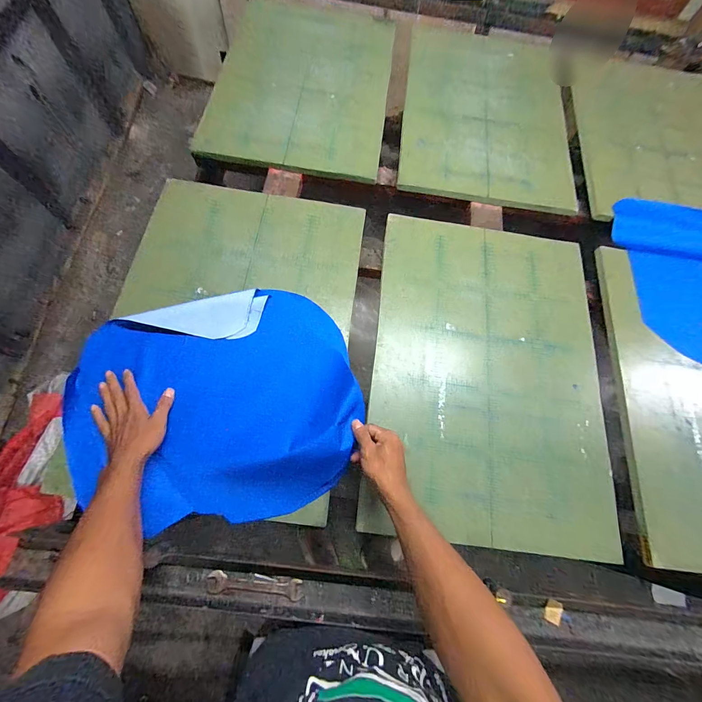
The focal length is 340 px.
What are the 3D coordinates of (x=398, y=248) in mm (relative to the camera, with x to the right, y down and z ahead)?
(101, -220, 720)

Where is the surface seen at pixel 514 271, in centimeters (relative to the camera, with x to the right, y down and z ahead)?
(36.1, -17.5, 73.9)

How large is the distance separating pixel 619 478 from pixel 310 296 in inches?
27.01

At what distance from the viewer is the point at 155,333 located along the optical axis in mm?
608

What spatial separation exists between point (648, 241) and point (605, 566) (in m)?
0.799

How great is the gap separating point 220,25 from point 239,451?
2.162 m

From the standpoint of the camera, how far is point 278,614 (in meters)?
0.483

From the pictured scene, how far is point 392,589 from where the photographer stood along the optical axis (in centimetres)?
51.3

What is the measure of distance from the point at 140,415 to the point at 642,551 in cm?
87.0

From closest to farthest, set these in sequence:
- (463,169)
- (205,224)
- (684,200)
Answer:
(205,224) < (463,169) < (684,200)

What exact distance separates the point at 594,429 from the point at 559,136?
0.732 metres

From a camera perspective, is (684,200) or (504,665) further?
(684,200)

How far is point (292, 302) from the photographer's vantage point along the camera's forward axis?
0.647 m

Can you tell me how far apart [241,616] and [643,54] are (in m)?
1.796

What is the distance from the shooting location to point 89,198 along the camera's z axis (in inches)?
63.15

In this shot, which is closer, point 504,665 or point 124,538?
point 504,665

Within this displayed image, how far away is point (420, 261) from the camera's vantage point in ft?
2.366

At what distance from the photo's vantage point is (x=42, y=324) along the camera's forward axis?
137.7 centimetres

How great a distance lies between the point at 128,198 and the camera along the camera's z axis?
176.4 cm

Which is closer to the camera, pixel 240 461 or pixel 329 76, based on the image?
pixel 240 461

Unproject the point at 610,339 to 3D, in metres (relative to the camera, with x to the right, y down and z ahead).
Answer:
(0.539, -0.023, 0.697)

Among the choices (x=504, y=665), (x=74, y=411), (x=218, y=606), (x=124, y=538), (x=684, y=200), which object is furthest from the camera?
(x=684, y=200)

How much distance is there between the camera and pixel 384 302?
0.676 metres
